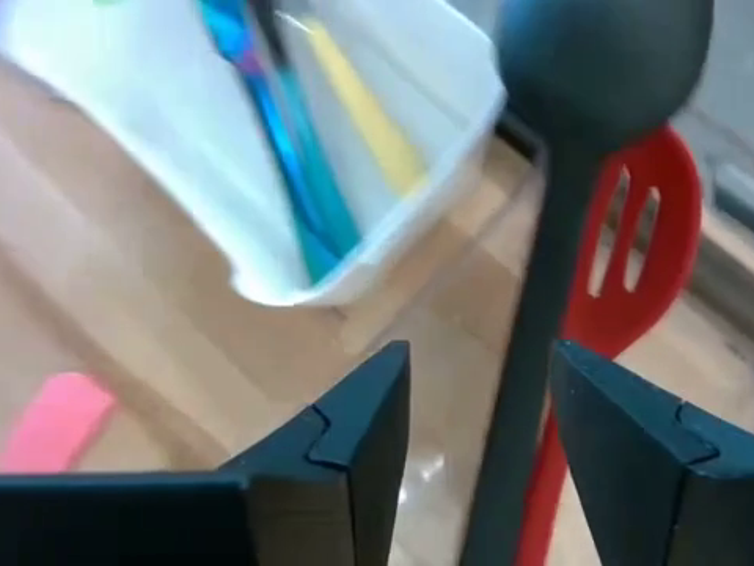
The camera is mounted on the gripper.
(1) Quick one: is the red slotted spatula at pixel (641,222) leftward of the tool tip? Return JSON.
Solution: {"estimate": false}
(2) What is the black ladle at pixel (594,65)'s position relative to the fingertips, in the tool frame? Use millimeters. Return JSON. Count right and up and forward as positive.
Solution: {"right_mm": 36, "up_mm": 62, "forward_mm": 72}
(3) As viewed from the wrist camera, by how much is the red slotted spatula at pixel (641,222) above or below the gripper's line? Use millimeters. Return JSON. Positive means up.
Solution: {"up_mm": 11}
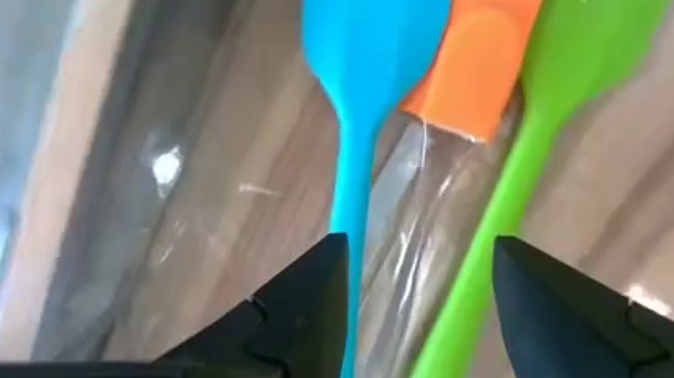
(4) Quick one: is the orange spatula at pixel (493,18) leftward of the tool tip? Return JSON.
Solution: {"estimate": false}
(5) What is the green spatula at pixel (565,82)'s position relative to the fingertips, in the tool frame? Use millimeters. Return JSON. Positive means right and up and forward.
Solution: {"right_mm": 41, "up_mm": 28, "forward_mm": 43}
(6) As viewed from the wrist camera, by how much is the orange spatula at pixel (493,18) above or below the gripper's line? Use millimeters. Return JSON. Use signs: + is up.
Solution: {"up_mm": 45}
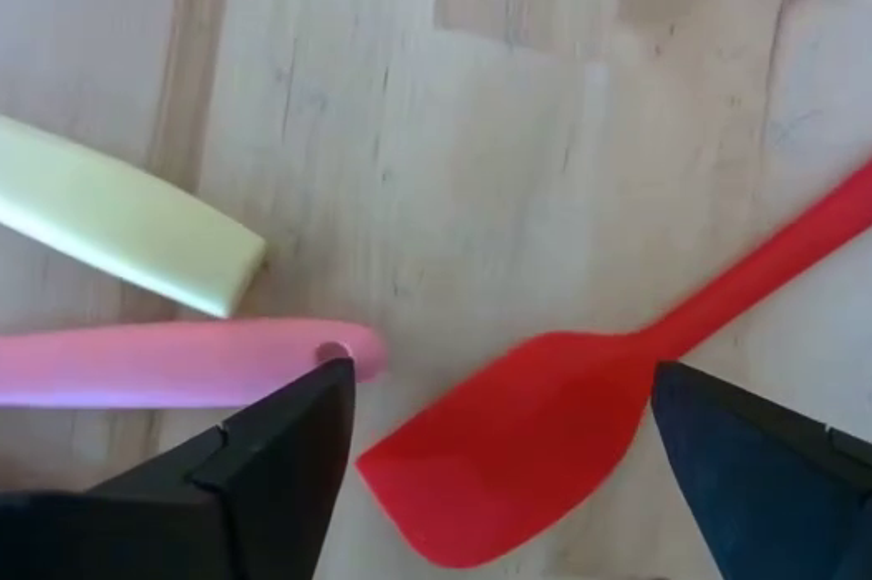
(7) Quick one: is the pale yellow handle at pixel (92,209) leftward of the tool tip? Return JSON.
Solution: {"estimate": true}
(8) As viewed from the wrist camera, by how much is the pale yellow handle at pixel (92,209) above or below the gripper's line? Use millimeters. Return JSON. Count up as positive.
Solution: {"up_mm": 36}
